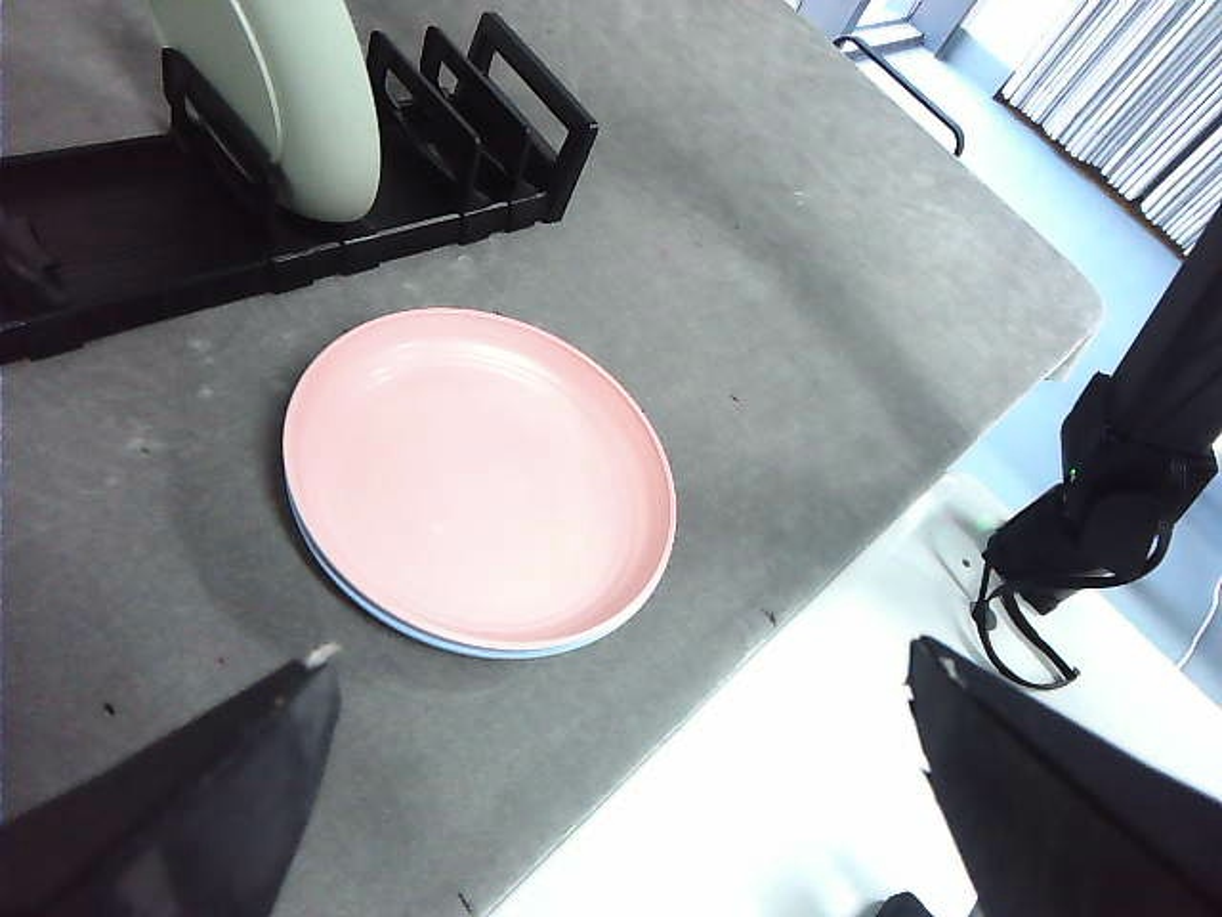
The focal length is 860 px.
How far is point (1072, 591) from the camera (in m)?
0.56
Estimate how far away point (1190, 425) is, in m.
0.47
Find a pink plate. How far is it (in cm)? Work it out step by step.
Location: (482, 482)
Edges: (286, 431), (675, 529)
Span in the image = √((675 - 286)² + (529 - 431)²) = 401 px
Real span ≈ 20.0 cm
Distance from the camera = focal length · real span / span in the image = 860 · 20.0 / 401 = 42.9 cm
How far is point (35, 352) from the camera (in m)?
0.41
